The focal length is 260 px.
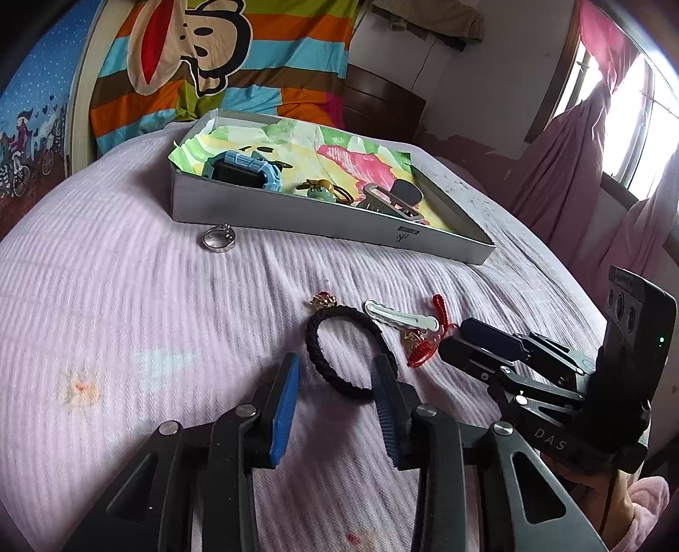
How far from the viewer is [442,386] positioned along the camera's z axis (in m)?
0.146

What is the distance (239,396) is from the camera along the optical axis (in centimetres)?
8.7

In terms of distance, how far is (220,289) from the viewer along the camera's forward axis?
11.7 cm

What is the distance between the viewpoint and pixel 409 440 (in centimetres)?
6.8

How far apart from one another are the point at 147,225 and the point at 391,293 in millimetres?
160

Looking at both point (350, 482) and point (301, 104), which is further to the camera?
point (301, 104)

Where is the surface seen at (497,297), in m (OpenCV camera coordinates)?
(0.170, 0.001, 0.237)

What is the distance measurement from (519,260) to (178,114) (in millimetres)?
1248

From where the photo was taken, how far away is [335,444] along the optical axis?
9.3 centimetres

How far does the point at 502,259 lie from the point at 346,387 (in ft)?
1.065

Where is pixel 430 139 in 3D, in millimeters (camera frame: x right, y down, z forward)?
(636, -1048, 1446)

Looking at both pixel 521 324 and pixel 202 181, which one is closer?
pixel 202 181

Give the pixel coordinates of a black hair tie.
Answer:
(346, 353)

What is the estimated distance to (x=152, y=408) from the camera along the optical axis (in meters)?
0.065

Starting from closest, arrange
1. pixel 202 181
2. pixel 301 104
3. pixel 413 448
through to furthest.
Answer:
pixel 413 448 < pixel 202 181 < pixel 301 104

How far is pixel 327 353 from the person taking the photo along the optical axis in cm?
12.3

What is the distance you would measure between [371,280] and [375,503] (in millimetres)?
134

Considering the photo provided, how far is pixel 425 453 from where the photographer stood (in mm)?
63
